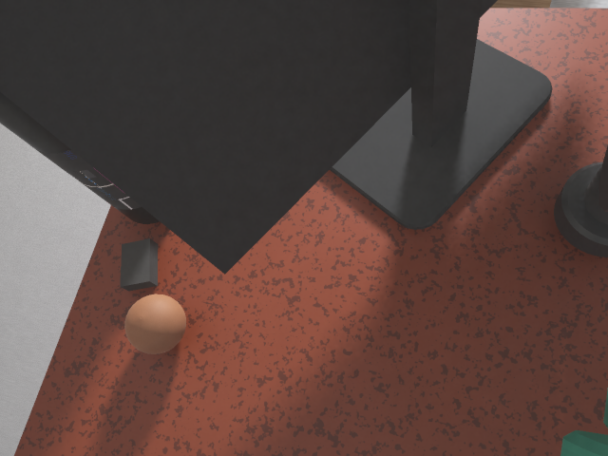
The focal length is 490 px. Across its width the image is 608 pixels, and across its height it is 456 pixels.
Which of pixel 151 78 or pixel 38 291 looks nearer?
pixel 151 78

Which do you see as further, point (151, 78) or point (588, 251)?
point (588, 251)

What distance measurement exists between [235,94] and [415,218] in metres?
0.249

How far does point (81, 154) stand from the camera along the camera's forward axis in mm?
237

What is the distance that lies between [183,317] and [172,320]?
0.055ft

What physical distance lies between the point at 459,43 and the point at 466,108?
123mm

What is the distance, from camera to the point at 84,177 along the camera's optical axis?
451 mm

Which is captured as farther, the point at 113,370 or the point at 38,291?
the point at 38,291

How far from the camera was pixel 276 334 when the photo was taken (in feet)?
1.546

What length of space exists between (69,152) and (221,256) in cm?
15.9

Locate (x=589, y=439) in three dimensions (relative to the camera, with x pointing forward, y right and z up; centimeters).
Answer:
(17.6, 10.3, -7.6)

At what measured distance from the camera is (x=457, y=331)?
1.434ft

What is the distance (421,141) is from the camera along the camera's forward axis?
0.506 m

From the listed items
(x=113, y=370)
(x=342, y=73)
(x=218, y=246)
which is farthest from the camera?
(x=113, y=370)

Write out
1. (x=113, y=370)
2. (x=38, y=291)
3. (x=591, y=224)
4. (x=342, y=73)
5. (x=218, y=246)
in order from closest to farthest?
1. (x=342, y=73)
2. (x=218, y=246)
3. (x=591, y=224)
4. (x=113, y=370)
5. (x=38, y=291)

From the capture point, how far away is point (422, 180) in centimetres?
48.9

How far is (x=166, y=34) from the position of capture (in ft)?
0.753

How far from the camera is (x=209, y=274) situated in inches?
20.14

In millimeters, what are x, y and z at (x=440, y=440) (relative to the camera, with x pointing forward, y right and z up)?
(407, 113, -177)

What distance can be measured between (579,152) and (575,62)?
4.28 inches

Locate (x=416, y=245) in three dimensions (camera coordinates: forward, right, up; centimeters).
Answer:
(47.5, 10.9, -1.7)

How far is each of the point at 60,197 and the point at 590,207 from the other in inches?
70.93

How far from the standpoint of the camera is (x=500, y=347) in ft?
1.393
